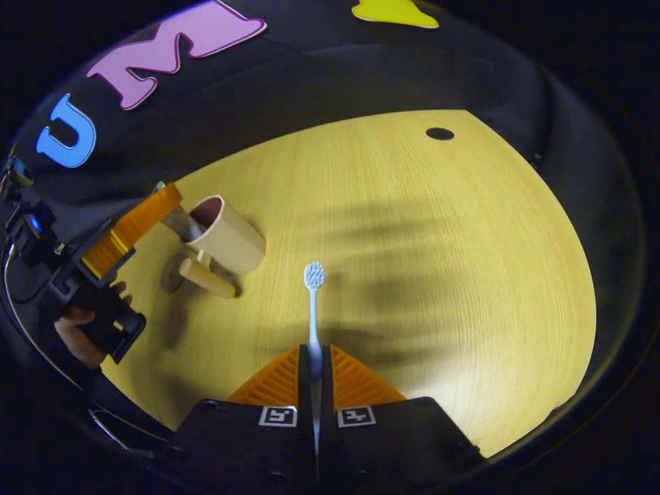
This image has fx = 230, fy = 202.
Of pixel <335, 405> and pixel <410, 221>, the camera is farther from pixel <410, 221>.
Of pixel <273, 330> and pixel <249, 161>, the camera is farther from pixel <249, 161>.
Of pixel <469, 308> and pixel <214, 163>, the camera is farther from pixel <214, 163>.
Seen from the camera, pixel <488, 341> lies at a depth of 16.5 centimetres.
